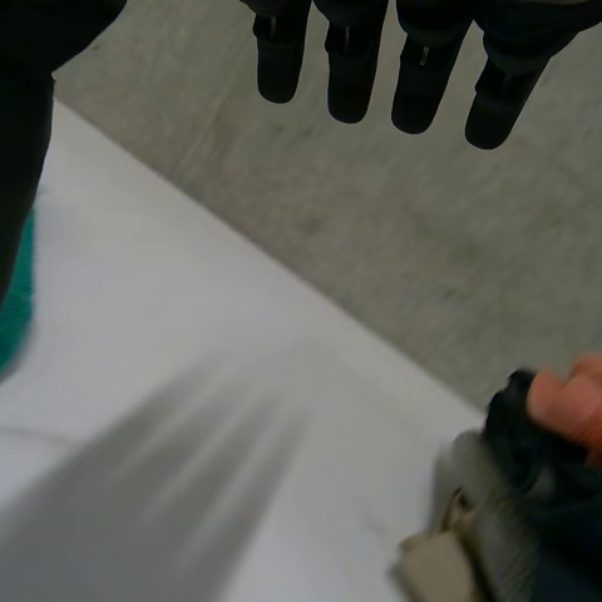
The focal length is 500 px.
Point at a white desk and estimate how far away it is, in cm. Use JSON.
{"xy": [171, 374], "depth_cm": 33.1}
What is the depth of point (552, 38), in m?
0.070
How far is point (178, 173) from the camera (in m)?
0.734
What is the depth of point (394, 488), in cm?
36.9
